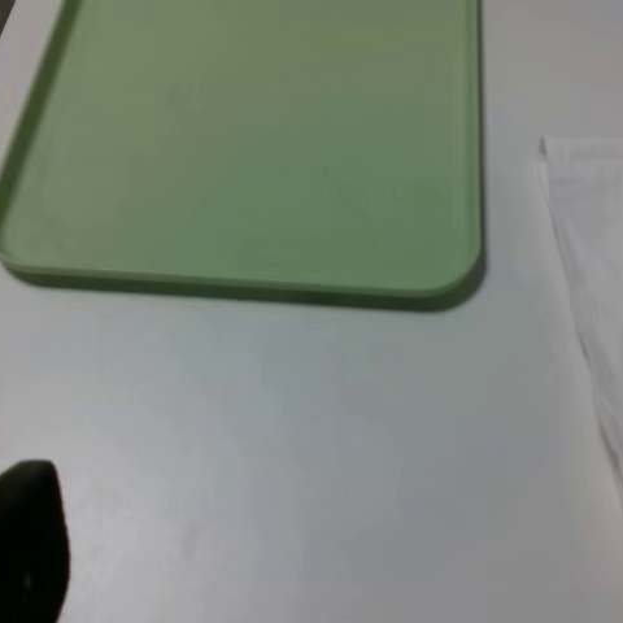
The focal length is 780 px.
Aligning the TCP with the tray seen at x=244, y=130 requires a shift to the left.
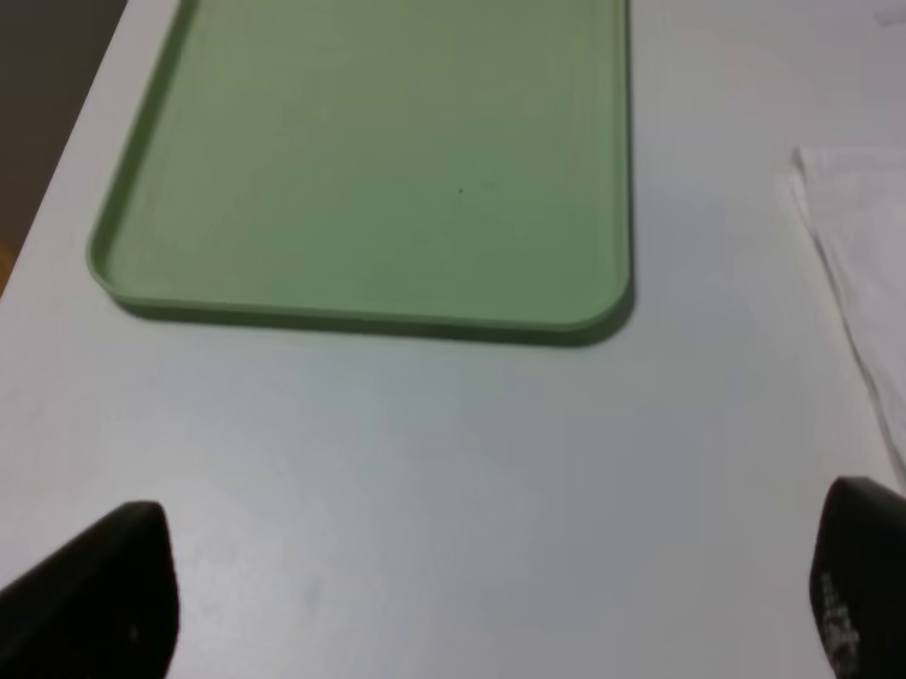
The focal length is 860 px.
Aligning the TCP with the tray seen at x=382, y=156 requires a shift to the left.
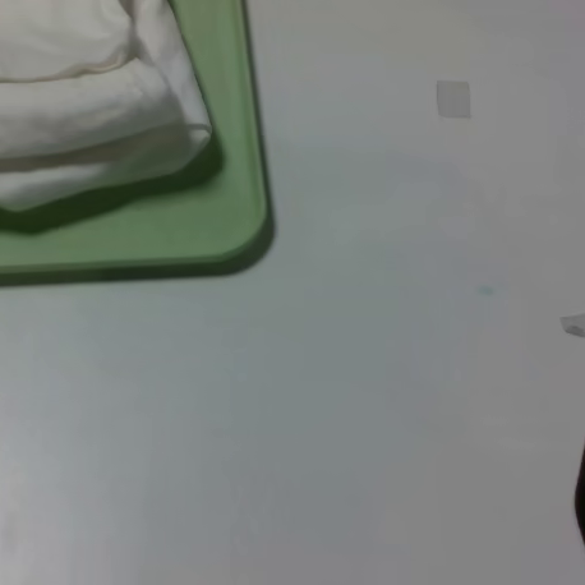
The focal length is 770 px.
Aligning the TCP with the shirt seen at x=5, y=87 requires a shift to the left.
